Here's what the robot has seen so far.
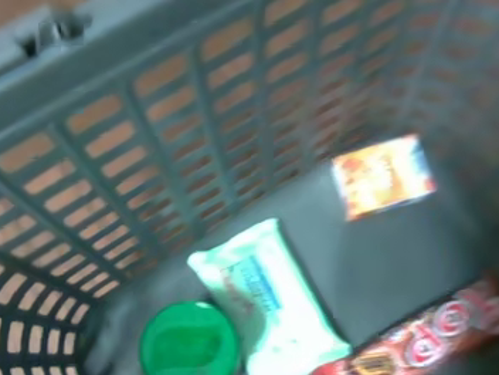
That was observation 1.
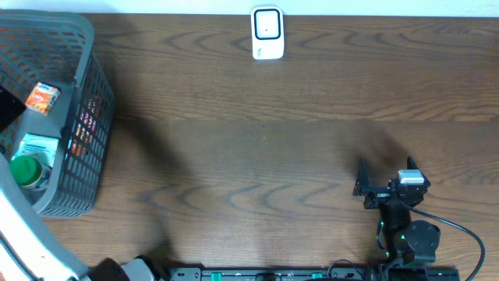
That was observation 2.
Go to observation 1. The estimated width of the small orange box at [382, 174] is 5.6 centimeters.
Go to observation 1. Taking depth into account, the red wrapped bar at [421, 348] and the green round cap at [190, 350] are 18.7 centimeters apart.
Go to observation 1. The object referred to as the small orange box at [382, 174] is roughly 8.1 centimeters long.
